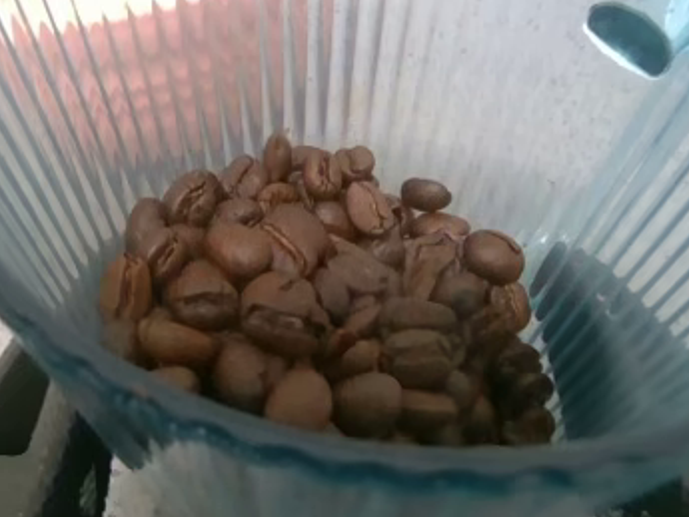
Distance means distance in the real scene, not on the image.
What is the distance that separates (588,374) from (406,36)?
7.4 cm

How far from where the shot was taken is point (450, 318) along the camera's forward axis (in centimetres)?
11.3

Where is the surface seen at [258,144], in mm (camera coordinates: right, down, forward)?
(-19, -24, 140)

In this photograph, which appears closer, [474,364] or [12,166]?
[12,166]

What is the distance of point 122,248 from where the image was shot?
11.5 centimetres

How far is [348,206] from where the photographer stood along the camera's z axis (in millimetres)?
123

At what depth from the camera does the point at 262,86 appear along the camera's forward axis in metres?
0.13

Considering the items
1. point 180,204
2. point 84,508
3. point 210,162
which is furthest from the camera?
point 210,162

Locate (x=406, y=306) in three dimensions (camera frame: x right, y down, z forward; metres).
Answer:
(0.010, 0.008, 0.111)

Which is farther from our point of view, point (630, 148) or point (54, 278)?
point (630, 148)

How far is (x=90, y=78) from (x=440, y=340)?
7.1 centimetres

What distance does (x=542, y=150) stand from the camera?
5.32 inches

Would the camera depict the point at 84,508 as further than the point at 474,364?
No

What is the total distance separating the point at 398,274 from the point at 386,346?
1.6 cm

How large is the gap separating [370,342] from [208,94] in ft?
0.19

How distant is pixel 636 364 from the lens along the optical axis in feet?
0.36

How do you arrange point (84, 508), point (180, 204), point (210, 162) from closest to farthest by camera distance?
1. point (84, 508)
2. point (180, 204)
3. point (210, 162)

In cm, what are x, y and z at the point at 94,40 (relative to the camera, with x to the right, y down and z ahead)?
(-4.0, -3.5, 10.2)

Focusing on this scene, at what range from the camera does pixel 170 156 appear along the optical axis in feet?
0.41

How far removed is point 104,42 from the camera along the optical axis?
0.342ft

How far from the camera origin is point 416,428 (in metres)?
0.10

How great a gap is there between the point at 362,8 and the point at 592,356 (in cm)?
7.9

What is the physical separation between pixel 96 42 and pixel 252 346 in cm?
5.5
